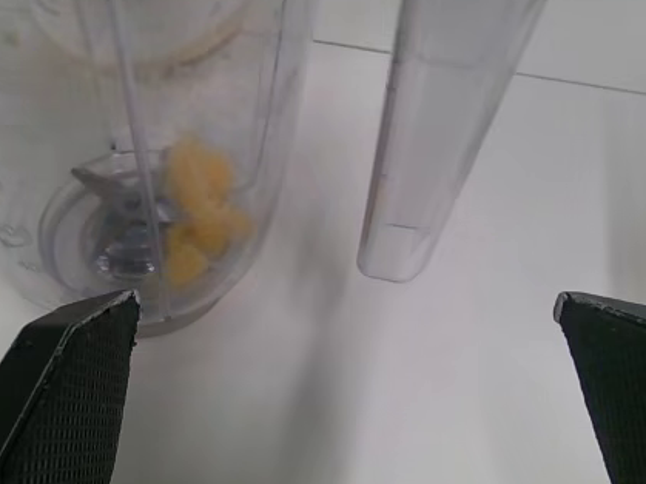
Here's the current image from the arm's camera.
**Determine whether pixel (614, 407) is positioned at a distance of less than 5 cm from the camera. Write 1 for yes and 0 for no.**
0

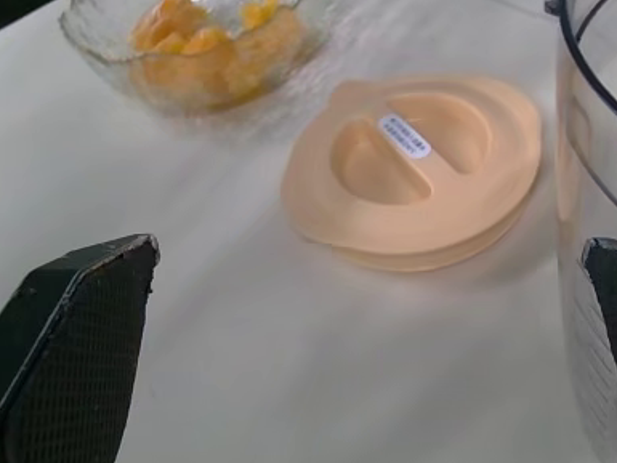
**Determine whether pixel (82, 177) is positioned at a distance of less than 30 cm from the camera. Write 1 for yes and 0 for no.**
0

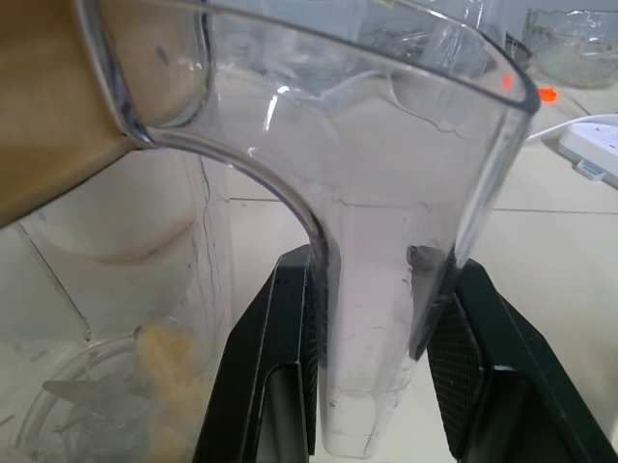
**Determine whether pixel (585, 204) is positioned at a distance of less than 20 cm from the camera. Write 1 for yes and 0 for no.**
0

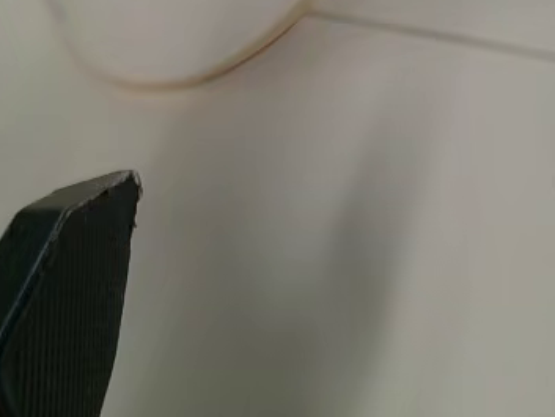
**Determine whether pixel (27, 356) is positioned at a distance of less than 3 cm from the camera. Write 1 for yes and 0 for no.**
0

